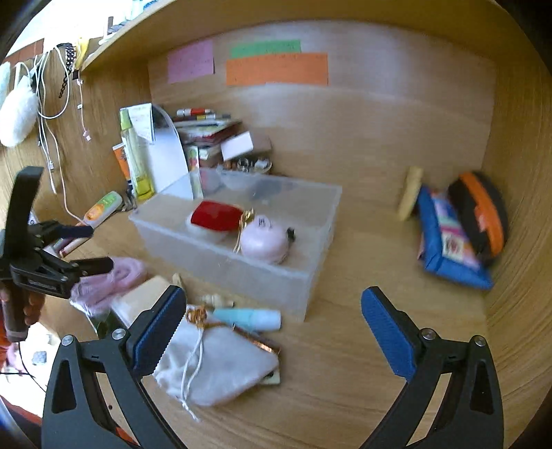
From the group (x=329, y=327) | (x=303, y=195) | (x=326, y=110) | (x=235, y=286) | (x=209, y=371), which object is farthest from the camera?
(x=326, y=110)

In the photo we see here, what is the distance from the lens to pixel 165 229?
0.740 ft

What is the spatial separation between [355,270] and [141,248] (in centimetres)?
33.3

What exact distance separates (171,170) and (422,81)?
1.652 feet

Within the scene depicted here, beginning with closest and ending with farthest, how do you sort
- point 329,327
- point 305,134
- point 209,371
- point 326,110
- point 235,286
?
point 209,371 → point 329,327 → point 235,286 → point 326,110 → point 305,134

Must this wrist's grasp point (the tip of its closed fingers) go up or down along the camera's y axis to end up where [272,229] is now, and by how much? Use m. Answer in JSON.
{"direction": "up", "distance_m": 0.037}

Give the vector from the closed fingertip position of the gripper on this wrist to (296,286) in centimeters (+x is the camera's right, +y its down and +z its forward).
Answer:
(1.9, 1.2, 4.7)

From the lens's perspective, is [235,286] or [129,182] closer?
[235,286]

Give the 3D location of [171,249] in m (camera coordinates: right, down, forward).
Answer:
(-0.125, 0.025, 0.246)

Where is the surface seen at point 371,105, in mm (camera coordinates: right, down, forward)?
(170, -212, 292)

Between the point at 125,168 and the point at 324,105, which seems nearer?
the point at 324,105

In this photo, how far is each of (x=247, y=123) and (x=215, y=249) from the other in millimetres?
321

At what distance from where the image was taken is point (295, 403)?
142mm

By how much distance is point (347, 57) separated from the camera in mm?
253

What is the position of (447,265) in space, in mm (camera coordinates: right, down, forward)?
(213, 43, 192)

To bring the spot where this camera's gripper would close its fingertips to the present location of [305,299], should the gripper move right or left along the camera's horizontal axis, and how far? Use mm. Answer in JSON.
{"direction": "right", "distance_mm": 29}

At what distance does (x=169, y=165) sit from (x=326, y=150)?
31.8 cm

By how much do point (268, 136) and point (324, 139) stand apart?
4.53 inches

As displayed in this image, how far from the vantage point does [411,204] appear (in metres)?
0.310

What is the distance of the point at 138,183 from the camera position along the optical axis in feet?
1.341

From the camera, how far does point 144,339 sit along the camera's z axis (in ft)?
0.202

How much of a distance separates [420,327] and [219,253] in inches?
9.42

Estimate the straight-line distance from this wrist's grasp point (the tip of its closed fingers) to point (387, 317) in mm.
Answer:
71

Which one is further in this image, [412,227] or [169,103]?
[169,103]

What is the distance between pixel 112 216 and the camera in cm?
39.1

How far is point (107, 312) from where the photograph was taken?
0.161 m

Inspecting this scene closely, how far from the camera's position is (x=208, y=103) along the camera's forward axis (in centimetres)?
40.8
